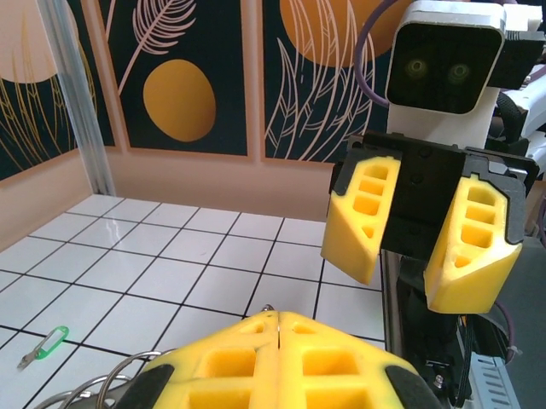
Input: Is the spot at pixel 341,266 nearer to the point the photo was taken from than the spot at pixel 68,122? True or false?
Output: True
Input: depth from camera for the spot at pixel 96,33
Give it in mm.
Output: Approx. 729 mm
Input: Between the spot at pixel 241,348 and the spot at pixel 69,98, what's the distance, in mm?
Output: Approx. 896 mm
